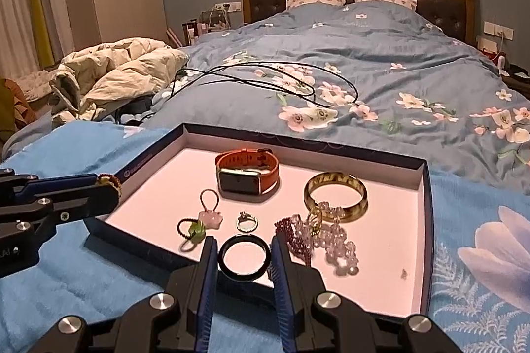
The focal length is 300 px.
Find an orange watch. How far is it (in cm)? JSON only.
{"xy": [236, 177], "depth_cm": 29.3}
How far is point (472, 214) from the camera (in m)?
0.234
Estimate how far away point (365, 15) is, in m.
1.491
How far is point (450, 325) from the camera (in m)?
0.155
